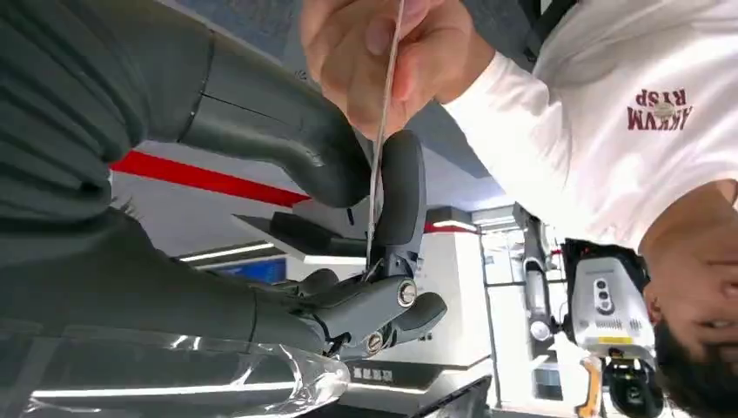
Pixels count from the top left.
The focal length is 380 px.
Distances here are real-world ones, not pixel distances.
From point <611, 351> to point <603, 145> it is 1.32 meters.
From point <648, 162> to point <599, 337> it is 1.23 meters.
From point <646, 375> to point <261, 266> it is 5.87 meters.
